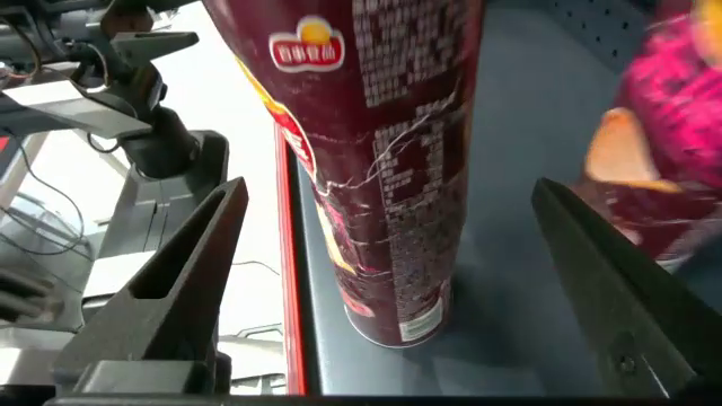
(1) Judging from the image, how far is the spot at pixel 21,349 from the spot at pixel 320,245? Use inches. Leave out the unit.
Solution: 13.7
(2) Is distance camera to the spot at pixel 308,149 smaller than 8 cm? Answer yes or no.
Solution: No.
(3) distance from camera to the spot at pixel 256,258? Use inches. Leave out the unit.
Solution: 50.8
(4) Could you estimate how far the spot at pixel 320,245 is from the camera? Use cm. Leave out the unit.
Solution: 27.8
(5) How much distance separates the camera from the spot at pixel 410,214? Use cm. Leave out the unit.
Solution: 12.5
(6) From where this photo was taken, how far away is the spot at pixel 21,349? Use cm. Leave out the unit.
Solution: 37.6
